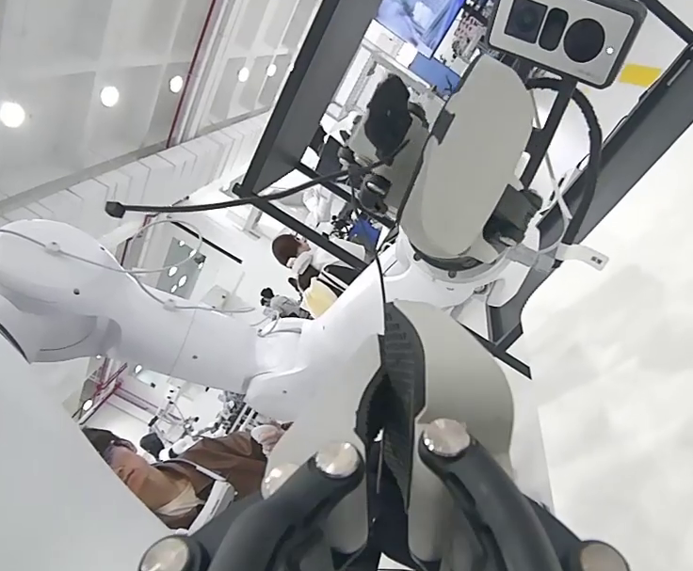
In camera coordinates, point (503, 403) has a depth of 0.1 m.
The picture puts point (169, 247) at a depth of 4.8 m.
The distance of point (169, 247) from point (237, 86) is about 1.9 m.
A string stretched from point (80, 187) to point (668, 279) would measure 4.1 m.
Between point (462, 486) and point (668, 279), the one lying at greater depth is point (668, 279).
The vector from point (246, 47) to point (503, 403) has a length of 5.6 m.
